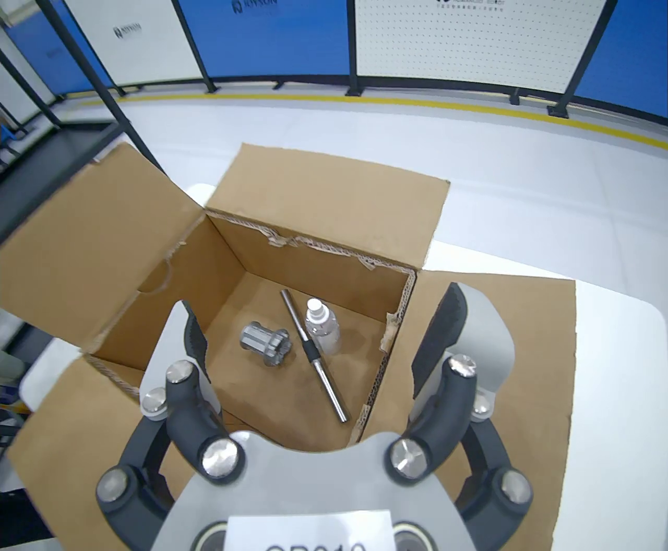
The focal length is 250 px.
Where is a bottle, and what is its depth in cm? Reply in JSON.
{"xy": [321, 328], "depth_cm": 30.7}
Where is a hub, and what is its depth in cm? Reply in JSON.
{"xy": [263, 345], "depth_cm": 35.5}
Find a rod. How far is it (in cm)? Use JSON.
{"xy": [313, 354], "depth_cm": 36.8}
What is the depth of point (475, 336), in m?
0.075
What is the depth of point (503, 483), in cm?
6.3
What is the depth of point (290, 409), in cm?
35.1
